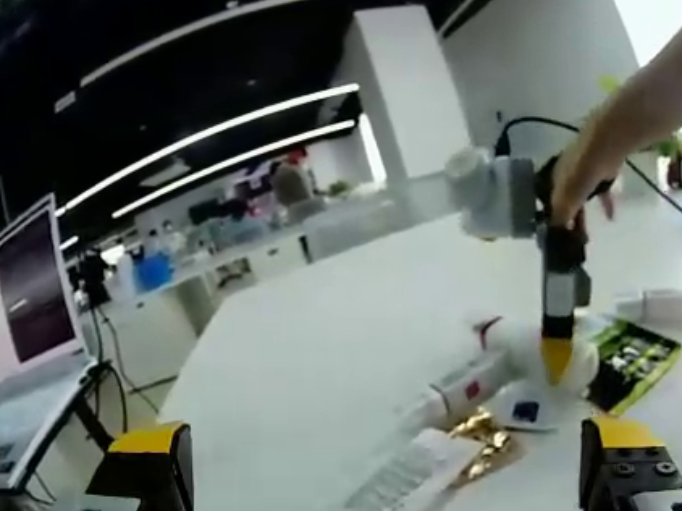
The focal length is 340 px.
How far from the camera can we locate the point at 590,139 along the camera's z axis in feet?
0.581

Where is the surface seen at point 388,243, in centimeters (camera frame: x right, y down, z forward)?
(15.4, -4.0, 110.4)

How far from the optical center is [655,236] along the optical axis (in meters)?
0.436

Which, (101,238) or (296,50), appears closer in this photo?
(296,50)

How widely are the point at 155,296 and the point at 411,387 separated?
8.287ft

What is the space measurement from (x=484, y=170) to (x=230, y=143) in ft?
17.230

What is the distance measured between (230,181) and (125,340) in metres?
3.214

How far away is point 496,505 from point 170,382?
2865mm

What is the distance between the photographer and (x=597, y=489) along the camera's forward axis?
5.3cm

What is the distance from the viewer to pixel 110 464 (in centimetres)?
6.8

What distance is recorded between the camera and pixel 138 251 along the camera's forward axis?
4947mm

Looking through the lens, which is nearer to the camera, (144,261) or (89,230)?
(144,261)

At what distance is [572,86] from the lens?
1961 millimetres

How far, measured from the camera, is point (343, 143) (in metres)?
5.112

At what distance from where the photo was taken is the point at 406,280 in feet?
2.261

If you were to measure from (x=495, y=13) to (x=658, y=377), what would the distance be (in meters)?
3.358

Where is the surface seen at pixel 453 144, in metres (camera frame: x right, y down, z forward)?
(0.959, -0.982, 2.781)

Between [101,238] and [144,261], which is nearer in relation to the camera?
[144,261]

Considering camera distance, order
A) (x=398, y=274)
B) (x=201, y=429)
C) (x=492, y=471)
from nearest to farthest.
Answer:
(x=492, y=471), (x=201, y=429), (x=398, y=274)

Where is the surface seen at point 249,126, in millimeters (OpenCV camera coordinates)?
(-1409, -1949, 4833)

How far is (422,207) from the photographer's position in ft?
6.824

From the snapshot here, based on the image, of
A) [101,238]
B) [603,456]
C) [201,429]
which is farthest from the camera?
[101,238]

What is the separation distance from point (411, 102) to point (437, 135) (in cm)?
35.8
